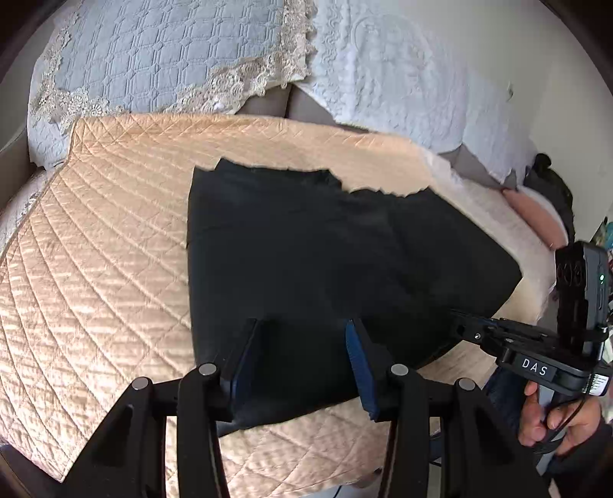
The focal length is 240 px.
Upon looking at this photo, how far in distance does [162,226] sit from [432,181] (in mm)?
547

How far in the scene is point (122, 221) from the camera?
0.202 metres

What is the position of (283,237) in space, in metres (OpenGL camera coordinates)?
(-0.016, 0.019, -0.188)

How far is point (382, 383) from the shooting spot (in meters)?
0.071

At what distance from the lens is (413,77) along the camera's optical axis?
49.1cm

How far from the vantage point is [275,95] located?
0.451 metres

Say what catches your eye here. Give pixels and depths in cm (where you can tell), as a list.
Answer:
- pale blue lace-edged pillow (161,58)
- peach quilted cover (100,268): 15.3 cm

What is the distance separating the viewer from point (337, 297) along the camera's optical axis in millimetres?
161

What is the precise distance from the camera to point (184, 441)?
0.041 metres

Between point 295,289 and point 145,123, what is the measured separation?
0.457m

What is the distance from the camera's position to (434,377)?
15.8 cm

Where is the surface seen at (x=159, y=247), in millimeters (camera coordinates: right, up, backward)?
(-133, 13, -189)

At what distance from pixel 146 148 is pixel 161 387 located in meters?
0.437

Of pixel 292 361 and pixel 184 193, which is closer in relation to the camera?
pixel 292 361

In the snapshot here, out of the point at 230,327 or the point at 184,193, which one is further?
the point at 184,193

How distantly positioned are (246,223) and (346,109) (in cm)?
50.3

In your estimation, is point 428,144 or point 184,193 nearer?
point 184,193

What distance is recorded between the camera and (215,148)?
372 millimetres
